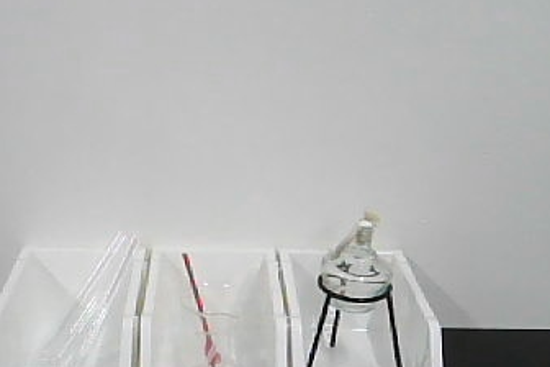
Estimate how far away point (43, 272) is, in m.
1.010
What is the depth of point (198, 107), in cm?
93.8
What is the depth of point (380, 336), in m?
1.020
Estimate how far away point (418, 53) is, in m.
0.912
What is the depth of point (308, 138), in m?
0.950
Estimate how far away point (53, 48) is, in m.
0.910
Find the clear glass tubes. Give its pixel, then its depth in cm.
(95, 308), 100.3 cm
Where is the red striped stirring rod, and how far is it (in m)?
(215, 357), 0.960 m
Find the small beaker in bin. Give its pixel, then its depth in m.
(195, 361), 0.969 m
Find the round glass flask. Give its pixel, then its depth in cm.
(352, 271), 89.8 cm
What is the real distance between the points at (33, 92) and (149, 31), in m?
0.151
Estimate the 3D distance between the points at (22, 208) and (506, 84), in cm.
59.2
